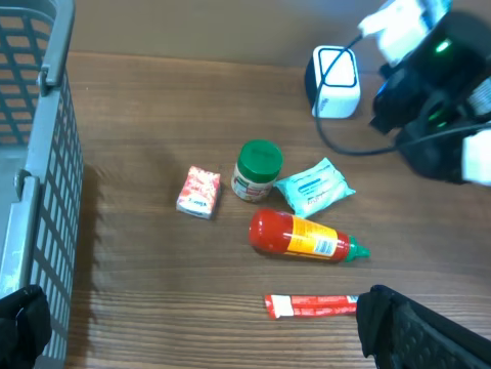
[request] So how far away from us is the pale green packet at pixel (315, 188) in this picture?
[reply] Roughly 53.9 cm from the viewpoint.
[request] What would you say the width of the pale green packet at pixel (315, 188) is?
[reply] That'd be about 6.8 cm.
